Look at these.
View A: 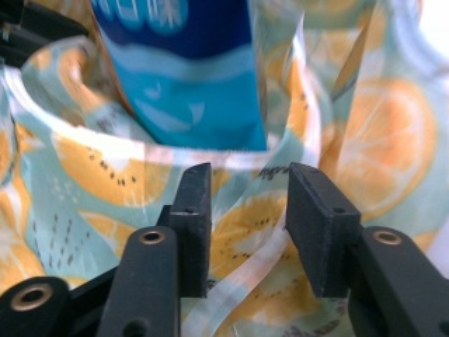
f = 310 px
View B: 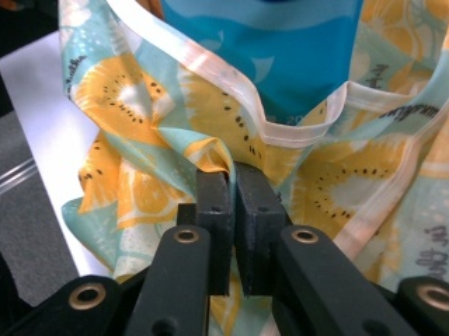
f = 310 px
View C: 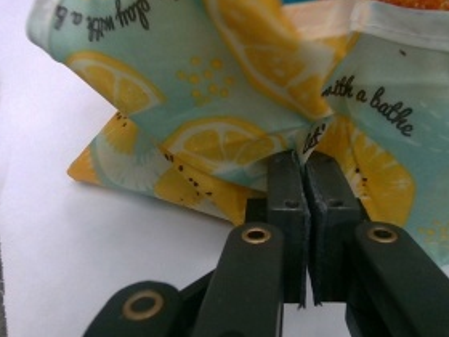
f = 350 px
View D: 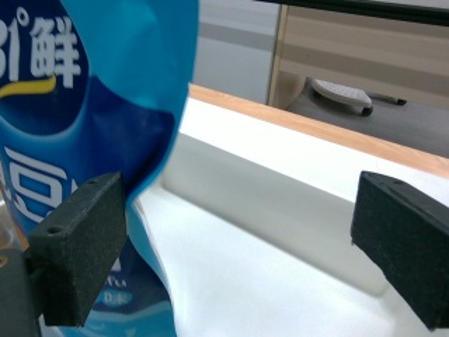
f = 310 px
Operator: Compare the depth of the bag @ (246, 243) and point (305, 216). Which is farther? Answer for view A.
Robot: The bag @ (246, 243) is the farther one.
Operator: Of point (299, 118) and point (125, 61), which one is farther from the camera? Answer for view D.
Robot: Looks like point (299, 118).
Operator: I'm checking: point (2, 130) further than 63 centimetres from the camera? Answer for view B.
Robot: yes
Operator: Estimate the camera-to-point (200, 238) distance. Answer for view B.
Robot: It's 6.8 centimetres away.
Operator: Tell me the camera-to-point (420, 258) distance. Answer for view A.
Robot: I'd estimate 6.1 centimetres.
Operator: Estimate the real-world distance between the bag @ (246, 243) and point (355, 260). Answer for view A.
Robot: Close to 5.9 centimetres.
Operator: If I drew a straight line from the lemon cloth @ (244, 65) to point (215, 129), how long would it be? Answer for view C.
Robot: Just about 2.3 centimetres.
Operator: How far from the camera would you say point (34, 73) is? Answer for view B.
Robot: Roughly 23.3 centimetres.
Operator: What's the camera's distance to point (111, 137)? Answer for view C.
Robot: I'd say 14.1 centimetres.
